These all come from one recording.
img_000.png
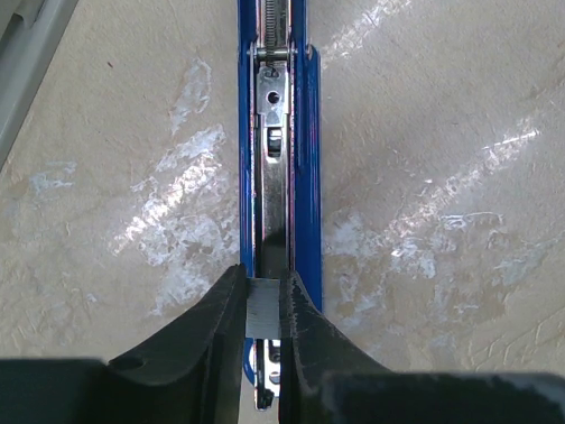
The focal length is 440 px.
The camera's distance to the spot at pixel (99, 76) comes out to seven inches.
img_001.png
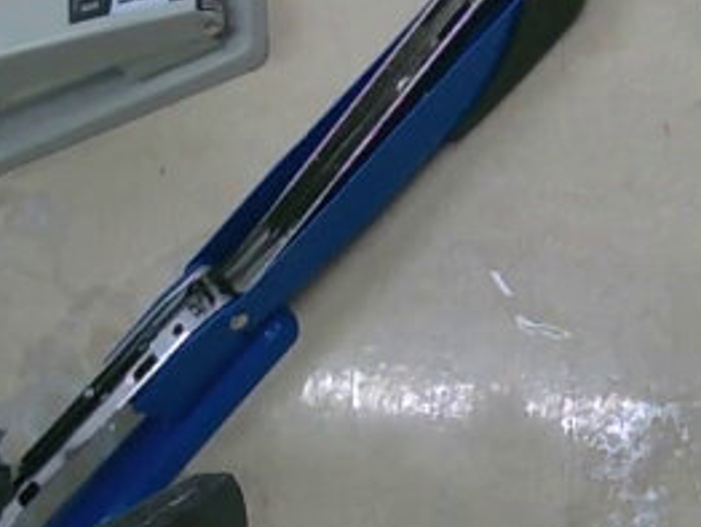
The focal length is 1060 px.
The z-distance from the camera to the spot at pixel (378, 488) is twelve inches.
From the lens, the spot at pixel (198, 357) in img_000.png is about three inches away.
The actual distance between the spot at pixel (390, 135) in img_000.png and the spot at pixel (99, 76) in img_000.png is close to five inches.
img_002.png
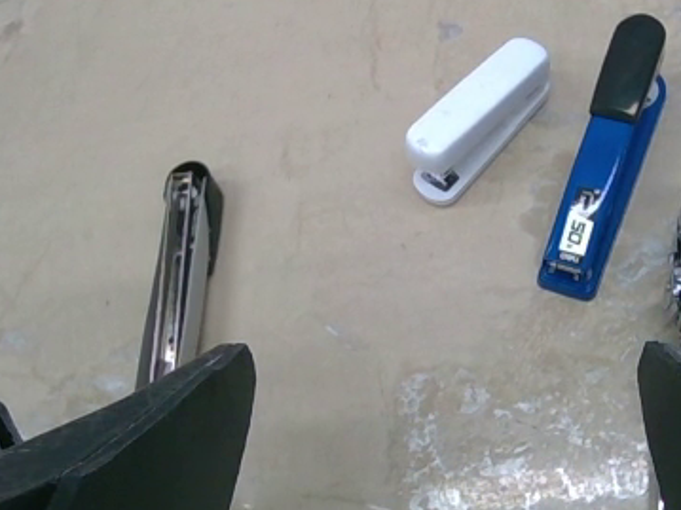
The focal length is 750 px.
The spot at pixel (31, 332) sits eighteen inches from the camera.
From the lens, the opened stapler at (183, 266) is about seventeen inches away.
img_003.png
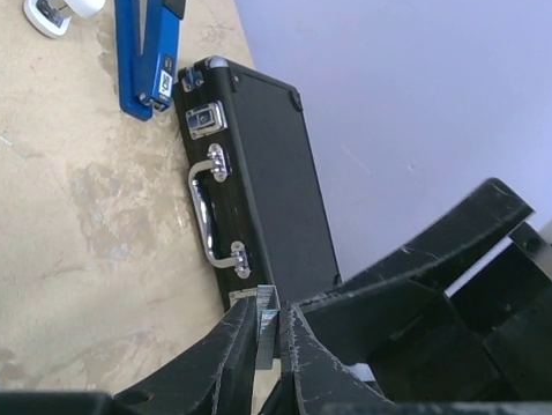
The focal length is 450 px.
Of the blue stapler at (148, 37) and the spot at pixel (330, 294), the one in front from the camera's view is the spot at pixel (330, 294).
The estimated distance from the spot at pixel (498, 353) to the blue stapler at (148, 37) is fourteen inches.
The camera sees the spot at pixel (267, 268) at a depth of seventeen inches.
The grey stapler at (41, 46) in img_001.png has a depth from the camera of fourteen inches.
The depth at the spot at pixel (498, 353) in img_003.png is six inches.
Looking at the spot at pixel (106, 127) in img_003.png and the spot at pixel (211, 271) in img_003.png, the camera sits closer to the spot at pixel (106, 127) in img_003.png.
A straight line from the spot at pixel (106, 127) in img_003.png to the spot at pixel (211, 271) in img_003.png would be seven inches long.
